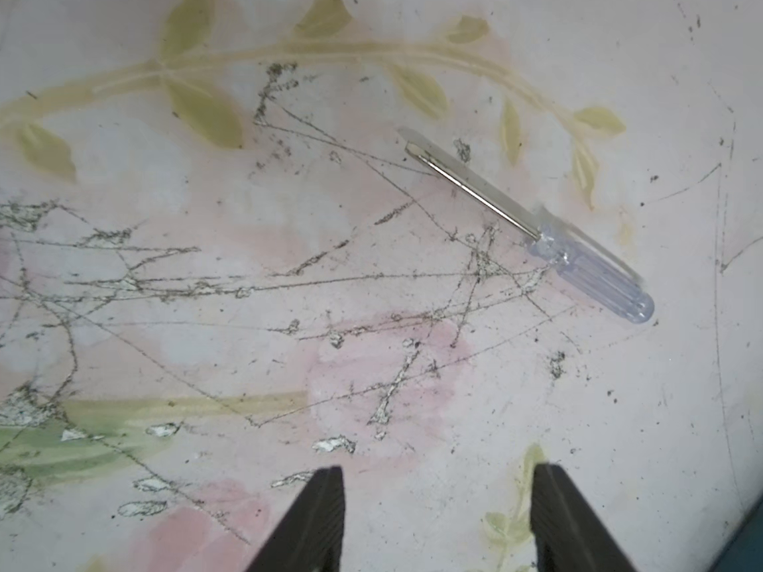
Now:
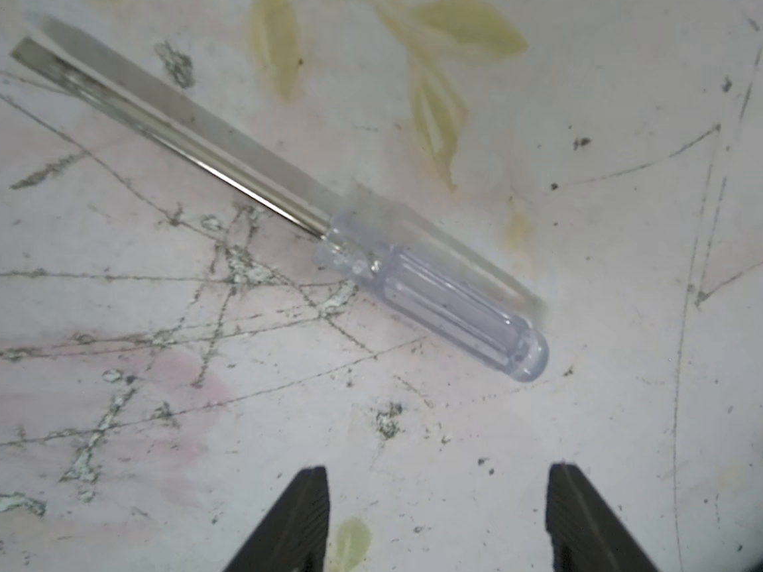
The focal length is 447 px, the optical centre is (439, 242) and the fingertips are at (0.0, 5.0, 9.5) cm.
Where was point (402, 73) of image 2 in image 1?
[567, 147]
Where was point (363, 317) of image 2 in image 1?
[545, 293]
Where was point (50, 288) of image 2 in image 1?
[384, 285]
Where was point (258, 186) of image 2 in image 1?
[496, 214]
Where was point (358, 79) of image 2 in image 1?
[547, 151]
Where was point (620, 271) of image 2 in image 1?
[679, 253]
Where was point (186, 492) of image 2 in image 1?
[438, 428]
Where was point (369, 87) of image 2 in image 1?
[552, 155]
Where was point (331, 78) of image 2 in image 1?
[534, 152]
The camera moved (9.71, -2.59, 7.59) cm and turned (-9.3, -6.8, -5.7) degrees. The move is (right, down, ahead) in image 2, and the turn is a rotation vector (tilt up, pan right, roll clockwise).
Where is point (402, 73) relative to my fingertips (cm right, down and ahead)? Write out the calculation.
Same point in image 1: (567, 147)
Lens distortion: small
With the camera's turn undone = (567, 147) rotated by (9.3, 6.8, 5.7) degrees = (648, 79)
Parallax in x = 648 - 402 = 246 px
Pixels from centre = 648 - 439 = 209 px
Depth = (focal length * move right - pixels from centre * move ahead) / parallax = (447 * 9.71 - 209 * 7.59) / 246 = (4340.37 - 1586.31) / 246 = 2754.06 / 246 = 11.2 cm
Right of the camera: about -0.9 cm
Down from the camera: about -4.0 cm
From the fingertips = (right, down, depth) - fingertips = (-0.9, -4.0, 11.2) - (0.0, 5.0, 9.5) = (-0.9, -9.0, 1.7) cm
If I closed now, would that point be between the fingertips? no
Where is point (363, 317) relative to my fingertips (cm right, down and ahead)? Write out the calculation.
Same point in image 1: (545, 293)
Lens distortion: small
With the camera's turn undone = (545, 293) rotated by (9.3, 6.8, 5.7) degrees = (600, 234)
Parallax in x = 600 - 363 = 237 px
Pixels from centre = 600 - 439 = 161 px
Depth = (focal length * move right - pixels from centre * move ahead) / parallax = (447 * 9.71 - 161 * 7.59) / 237 = (4340.37 - 1221.99) / 237 = 3118.38 / 237 = 13.2 cm
Right of the camera = (x - centre x) * depth / focal length = (363 - 439) * 13.2 / 447 = -2.2 cm
Down from the camera = (y - centre y) * depth / focal length = (317 - 242) * 13.2 / 447 = 2.2 cm
From the fingertips = (right, down, depth) - fingertips = (-2.2, 2.2, 13.2) - (0.0, 5.0, 9.5) = (-2.2, -2.8, 3.7) cm
If I closed now, would that point be between the fingertips? no
